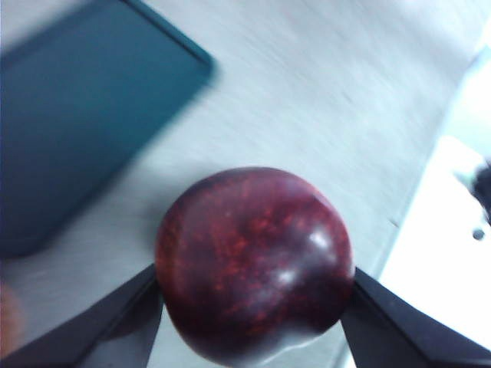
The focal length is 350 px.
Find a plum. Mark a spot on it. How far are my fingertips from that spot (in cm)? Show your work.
Where the fingertips would meet: pixel (254, 268), depth ≈ 12.3 cm
Plum: pixel (255, 263), depth ≈ 8.2 cm
Ahead = object depth − fingertip depth = 8.2 − 12.3 = -4.1 cm
Right of the fingertips ≈ 0.0 cm
Down from the fingertips ≈ -1.1 cm
Distance = √(ahead² + right² + down²) = √((-4.1)² + 0.0² + (-1.1)²) = 4.2 cm
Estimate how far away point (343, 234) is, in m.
0.092
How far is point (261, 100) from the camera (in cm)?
38.7
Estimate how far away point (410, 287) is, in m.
0.354
